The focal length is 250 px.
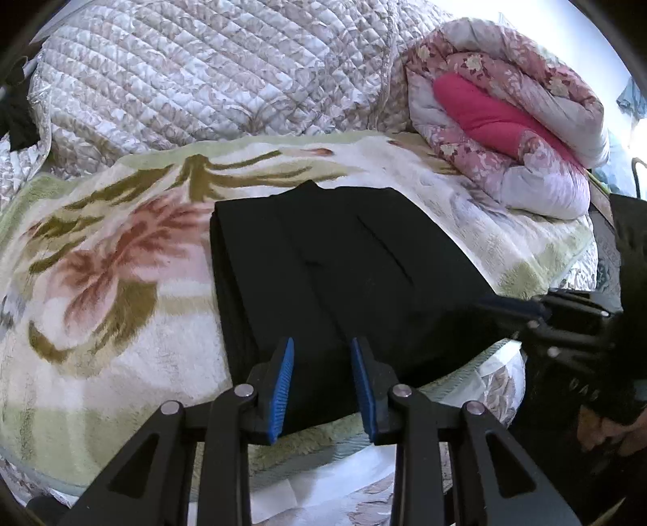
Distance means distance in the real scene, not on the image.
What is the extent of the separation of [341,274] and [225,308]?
0.264 ft

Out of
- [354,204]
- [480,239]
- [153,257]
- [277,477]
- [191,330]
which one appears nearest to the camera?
[277,477]

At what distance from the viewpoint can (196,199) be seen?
0.27 meters

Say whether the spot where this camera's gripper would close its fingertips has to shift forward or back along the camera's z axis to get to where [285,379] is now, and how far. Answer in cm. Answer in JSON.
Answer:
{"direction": "back", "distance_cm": 3.6}

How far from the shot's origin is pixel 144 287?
0.17 m

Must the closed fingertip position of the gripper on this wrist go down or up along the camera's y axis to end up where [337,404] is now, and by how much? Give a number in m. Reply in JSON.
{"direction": "down", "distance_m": 0.035}

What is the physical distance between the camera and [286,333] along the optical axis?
5.23 inches

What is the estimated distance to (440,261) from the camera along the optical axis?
0.19 metres

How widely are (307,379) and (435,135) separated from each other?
1.863ft

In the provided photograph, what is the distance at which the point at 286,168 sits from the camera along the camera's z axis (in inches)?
12.38

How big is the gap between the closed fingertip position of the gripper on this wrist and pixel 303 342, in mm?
9

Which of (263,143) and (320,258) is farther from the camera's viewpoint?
(263,143)

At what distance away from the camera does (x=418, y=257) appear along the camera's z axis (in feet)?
0.62

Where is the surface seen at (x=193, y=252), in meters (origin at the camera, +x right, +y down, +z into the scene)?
(-0.111, -0.022, 0.199)

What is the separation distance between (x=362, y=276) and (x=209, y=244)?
0.14 meters

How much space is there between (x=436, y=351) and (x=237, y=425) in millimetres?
130

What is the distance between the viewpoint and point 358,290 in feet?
0.52

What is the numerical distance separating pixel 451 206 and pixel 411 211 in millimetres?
105

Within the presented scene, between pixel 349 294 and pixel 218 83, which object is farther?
pixel 218 83

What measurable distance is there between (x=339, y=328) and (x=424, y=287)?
73mm

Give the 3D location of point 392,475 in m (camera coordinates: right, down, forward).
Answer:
(0.046, 0.125, 0.115)

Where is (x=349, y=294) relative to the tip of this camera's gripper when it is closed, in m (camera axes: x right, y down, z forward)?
(0.019, -0.024, 0.026)

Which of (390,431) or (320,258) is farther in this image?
(320,258)

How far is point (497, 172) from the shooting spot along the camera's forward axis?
34.4cm

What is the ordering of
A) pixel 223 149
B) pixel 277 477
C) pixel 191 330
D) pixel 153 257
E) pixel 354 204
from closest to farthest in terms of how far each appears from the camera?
pixel 277 477 → pixel 191 330 → pixel 153 257 → pixel 354 204 → pixel 223 149

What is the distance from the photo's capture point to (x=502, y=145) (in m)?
0.33

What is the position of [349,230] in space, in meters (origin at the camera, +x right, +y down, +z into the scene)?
(0.024, -0.038, 0.199)
